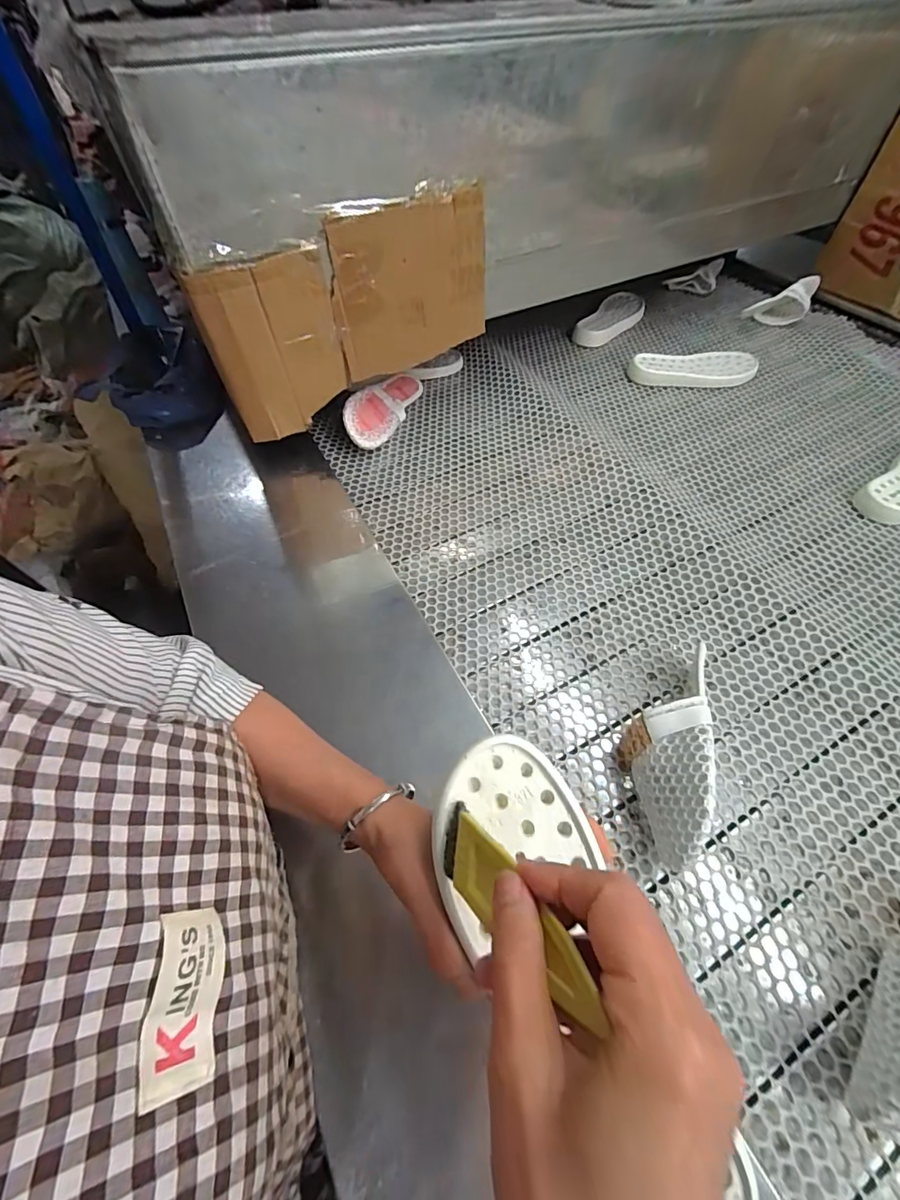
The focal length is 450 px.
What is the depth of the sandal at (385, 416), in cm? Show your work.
Edge pixels: (408, 374), (358, 448)
Actual size ~ 15.7 cm
Apparent size = sqrt((408 - 358)**2 + (448 - 374)**2) = 89 px
Depth = focal length * actual size / apparent size = 450 * 15.7 / 89 = 79.4 cm
